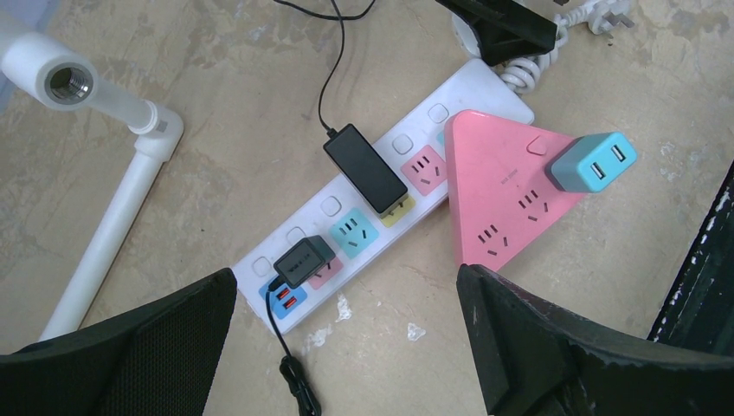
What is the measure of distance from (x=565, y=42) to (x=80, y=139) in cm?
51.5

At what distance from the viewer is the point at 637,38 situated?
1.120 ft

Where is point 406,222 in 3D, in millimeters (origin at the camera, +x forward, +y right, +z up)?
(325, 29, -10)

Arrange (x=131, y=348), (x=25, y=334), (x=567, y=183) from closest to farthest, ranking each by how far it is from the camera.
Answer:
(x=131, y=348)
(x=567, y=183)
(x=25, y=334)

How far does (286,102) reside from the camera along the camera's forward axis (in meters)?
0.379

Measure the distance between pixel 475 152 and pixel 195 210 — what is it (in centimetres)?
28.3

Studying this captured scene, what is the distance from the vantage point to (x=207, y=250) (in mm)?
377

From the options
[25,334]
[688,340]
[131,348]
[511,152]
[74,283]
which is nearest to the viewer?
[131,348]

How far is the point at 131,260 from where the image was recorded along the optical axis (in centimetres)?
38.7

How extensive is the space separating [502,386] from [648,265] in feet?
0.993

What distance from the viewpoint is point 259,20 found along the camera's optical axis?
15.38 inches

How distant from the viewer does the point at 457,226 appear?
30.1cm

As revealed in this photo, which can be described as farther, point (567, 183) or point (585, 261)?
point (585, 261)

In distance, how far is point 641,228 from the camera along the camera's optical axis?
0.328 meters

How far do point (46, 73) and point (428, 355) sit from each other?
349mm

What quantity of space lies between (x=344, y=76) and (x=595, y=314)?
0.323 metres

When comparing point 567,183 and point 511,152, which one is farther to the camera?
point 511,152

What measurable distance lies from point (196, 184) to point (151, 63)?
0.147 meters

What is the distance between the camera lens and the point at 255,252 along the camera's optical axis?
33.9 cm

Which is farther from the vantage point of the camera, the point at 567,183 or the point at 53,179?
the point at 53,179

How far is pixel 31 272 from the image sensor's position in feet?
1.316

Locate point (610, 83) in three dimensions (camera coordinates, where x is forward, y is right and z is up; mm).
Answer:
(341, 221, 118)

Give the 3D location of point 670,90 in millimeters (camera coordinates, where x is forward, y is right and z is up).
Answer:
(334, 271, 109)
